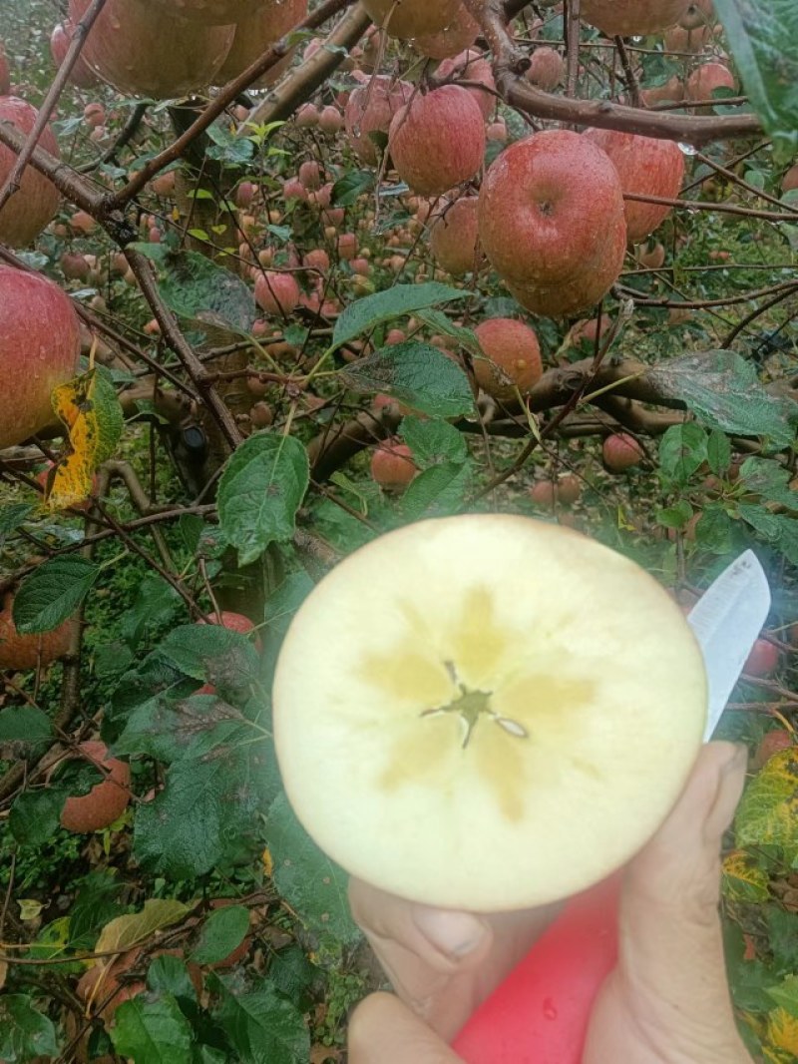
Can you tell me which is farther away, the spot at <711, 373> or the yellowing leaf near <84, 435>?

the spot at <711, 373>

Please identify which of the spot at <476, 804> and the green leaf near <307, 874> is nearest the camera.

the spot at <476, 804>

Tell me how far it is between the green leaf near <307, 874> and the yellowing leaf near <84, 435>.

19.9 centimetres

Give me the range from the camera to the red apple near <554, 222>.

46.5 centimetres

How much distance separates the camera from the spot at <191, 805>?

42.9 centimetres

